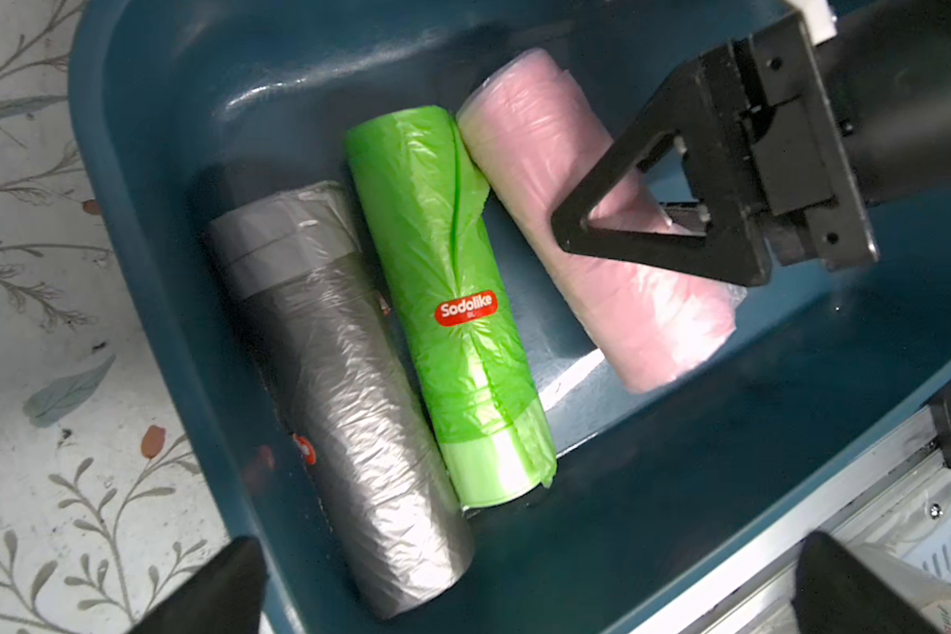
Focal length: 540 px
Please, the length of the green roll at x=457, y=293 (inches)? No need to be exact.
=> It's 6 in long.
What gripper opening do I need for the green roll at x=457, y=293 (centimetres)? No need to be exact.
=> About 4 cm across.
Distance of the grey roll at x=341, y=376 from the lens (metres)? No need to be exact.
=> It's roughly 0.19 m from the lens.
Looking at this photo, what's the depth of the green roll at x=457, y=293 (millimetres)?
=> That's 200 mm.
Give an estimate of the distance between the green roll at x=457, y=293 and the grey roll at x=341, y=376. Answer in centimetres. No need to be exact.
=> That's roughly 5 cm.
